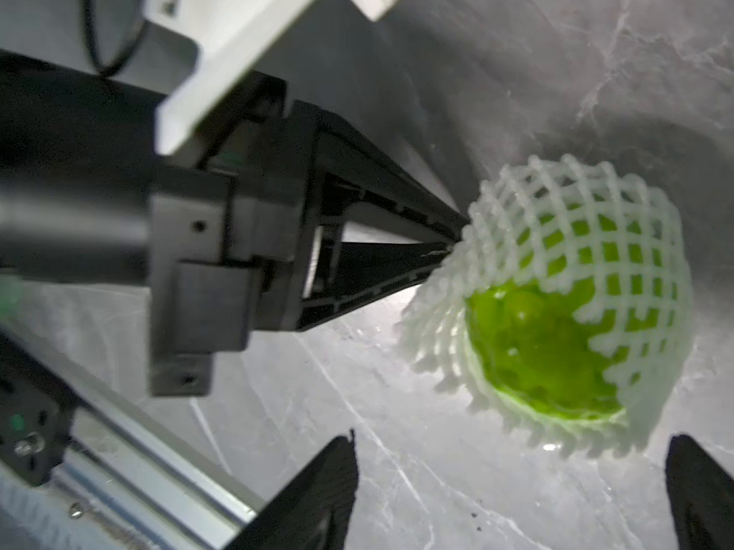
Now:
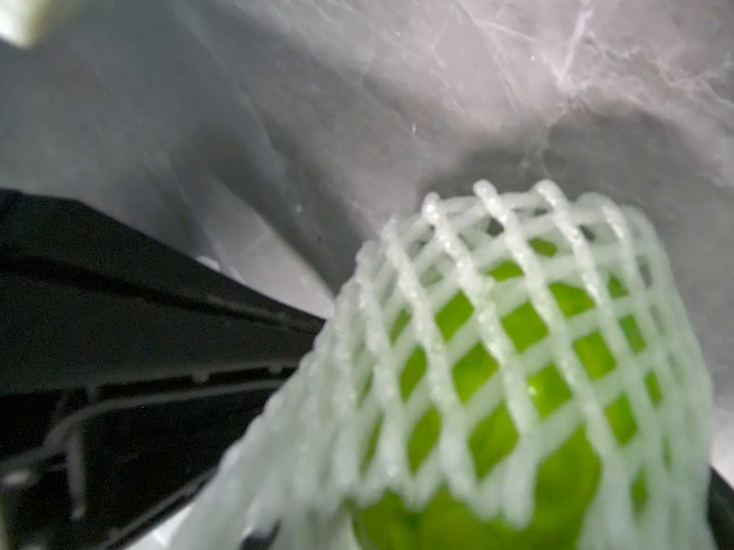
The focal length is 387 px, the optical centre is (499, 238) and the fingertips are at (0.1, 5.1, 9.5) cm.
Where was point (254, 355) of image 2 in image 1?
[424, 203]
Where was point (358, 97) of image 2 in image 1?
[476, 74]
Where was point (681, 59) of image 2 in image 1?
[691, 41]
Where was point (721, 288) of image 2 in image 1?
[723, 205]
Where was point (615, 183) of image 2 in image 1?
[644, 127]
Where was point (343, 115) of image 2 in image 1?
[466, 85]
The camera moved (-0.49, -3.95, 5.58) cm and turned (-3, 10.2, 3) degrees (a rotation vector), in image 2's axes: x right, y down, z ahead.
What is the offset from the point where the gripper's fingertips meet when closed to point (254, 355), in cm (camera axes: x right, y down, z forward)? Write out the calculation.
Match in image 1: (424, 203)
Lens distortion: small
With the camera's turn undone = (424, 203) rotated by (3, -10.2, -3) degrees = (346, 186)
Parallax in y = 186 - 355 = -169 px
Pixels from centre = 186 - 238 = -52 px
Depth = (focal length * move down - pixels from centre * move ahead) / parallax = (387 * (-3.95) - (-52) * 5.58) / (-169) = (-1528.65 - (-290.16)) / (-169) = -1238.49 / (-169) = 7.3 cm
Right of the camera = (x - centre x) * depth / focal length = (254 - 499) * 7.3 / 387 = -4.6 cm
Down from the camera = (y - centre y) * depth / focal length = (355 - 238) * 7.3 / 387 = 2.2 cm
Offset = (right, down, depth) - fingertips = (-4.6, 2.2, 7.3) - (0.1, 5.1, 9.5) = (-4.7, -2.9, -2.2) cm
If I closed now, would that point be between the fingertips? no
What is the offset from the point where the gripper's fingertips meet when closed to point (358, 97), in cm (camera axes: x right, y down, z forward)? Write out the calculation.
Match in image 1: (476, 74)
Lens distortion: small, but non-square pixels can throw off triangulation
Depth by eye ≈ 10.9 cm
Right of the camera ≈ -4.0 cm
Down from the camera ≈ -3.7 cm
Offset = (right, down, depth) - fingertips = (-4.0, -3.7, 10.9) - (0.1, 5.1, 9.5) = (-4.1, -8.8, 1.4) cm
If I closed now, would that point be between the fingertips? no
